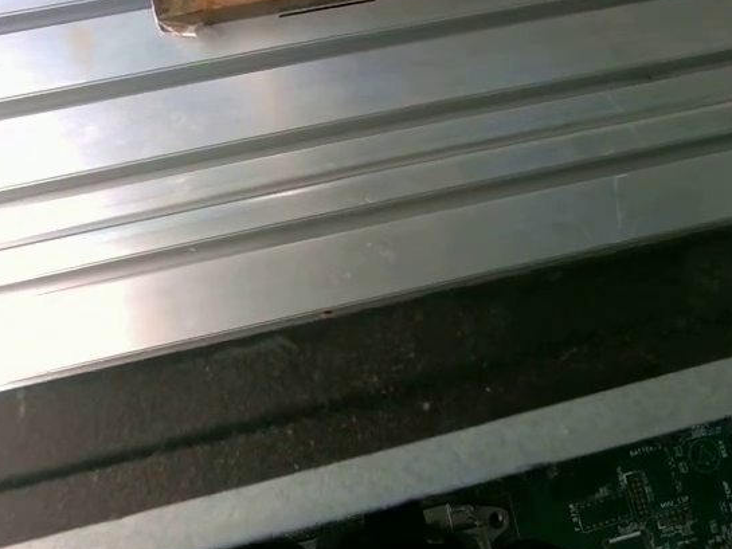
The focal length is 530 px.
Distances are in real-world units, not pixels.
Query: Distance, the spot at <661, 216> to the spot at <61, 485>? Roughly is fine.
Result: 26 centimetres
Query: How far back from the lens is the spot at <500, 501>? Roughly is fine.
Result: 19 centimetres
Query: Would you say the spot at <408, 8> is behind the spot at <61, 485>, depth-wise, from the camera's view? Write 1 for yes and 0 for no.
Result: 1
